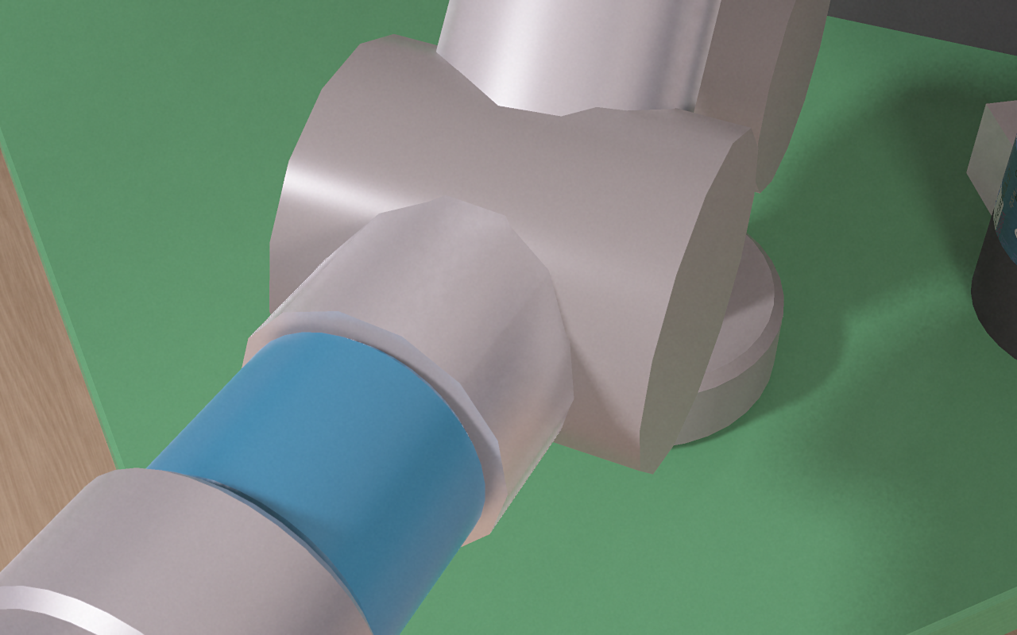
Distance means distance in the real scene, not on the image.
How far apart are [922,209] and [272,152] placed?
28.2cm

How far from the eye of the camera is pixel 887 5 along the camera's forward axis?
730 millimetres

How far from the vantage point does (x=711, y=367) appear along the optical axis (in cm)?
54.0

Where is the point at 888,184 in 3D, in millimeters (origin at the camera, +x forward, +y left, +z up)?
(660, -163, 57)

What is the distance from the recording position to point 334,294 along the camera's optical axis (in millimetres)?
302

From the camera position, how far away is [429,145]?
12.96 inches

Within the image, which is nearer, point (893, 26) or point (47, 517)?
point (893, 26)

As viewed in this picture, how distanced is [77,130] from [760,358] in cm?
32.8

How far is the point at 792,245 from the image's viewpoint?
63.3cm

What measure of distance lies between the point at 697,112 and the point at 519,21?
12.7cm

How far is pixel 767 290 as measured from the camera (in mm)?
566

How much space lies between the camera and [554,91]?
0.333 meters

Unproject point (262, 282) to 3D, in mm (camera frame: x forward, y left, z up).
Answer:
(618, 99, 14)

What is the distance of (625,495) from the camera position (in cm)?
54.4

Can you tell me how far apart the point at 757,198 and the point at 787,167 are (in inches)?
1.00

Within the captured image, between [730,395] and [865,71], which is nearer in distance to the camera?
[730,395]

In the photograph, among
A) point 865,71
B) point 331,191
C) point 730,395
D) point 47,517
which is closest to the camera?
point 331,191

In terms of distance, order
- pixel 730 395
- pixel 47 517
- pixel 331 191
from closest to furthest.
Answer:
pixel 331 191 < pixel 730 395 < pixel 47 517

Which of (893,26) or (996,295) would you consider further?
(893,26)

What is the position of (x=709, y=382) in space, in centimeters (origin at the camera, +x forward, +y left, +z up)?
(53.8, -7.0, -2.3)

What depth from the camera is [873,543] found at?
1.740ft

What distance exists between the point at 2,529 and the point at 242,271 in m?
0.838

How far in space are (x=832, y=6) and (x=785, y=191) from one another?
13.4 cm
